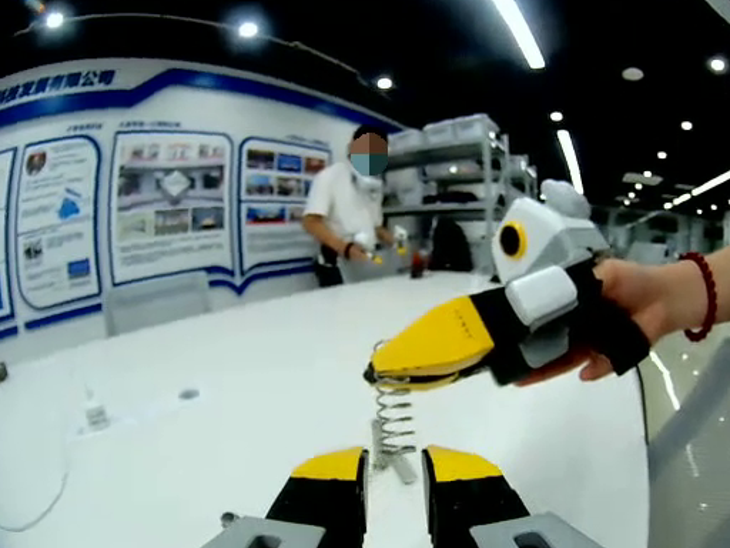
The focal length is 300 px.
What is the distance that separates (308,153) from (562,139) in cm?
386.1

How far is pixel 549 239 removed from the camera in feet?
0.526

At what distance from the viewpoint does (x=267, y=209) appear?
237.6 centimetres

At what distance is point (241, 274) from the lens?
7.377 ft

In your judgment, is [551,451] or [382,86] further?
[382,86]

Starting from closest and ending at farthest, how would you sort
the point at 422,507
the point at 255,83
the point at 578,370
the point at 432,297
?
1. the point at 422,507
2. the point at 578,370
3. the point at 432,297
4. the point at 255,83

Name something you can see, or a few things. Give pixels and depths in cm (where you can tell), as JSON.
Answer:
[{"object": "person", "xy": [354, 220], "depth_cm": 155.5}, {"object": "spring", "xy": [391, 410]}]

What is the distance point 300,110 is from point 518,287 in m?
2.911

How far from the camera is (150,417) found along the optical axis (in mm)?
326

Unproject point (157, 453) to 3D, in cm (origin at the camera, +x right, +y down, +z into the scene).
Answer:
(-25.8, 20.4, 25.4)

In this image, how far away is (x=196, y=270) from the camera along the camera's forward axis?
1.960 m

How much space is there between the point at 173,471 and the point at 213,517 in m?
0.090

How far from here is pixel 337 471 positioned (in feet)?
0.258

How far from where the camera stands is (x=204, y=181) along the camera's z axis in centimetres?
194.1

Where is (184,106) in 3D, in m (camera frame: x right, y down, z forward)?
(-1.355, -1.278, 1.711)

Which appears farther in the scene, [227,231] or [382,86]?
[382,86]

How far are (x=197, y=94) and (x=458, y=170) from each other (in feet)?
10.550

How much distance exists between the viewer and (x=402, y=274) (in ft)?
5.902
